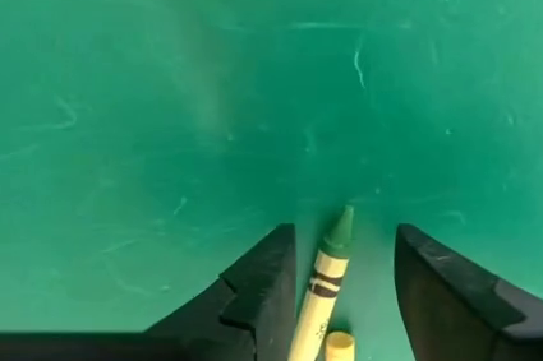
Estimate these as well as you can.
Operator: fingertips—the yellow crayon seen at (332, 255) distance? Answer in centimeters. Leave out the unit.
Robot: 0.7
